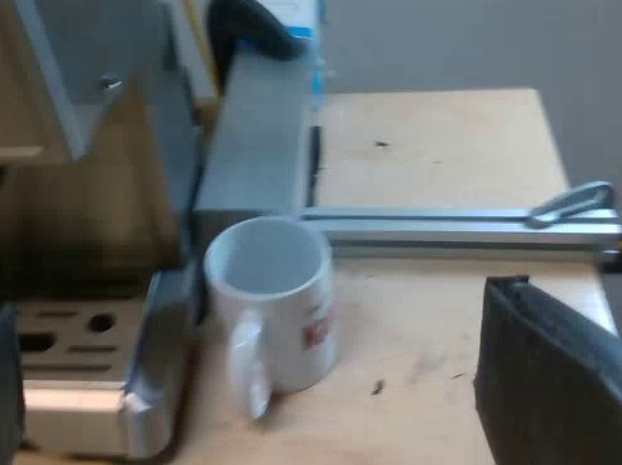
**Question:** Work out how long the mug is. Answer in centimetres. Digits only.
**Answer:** 11.8

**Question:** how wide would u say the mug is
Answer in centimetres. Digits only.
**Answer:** 6.9

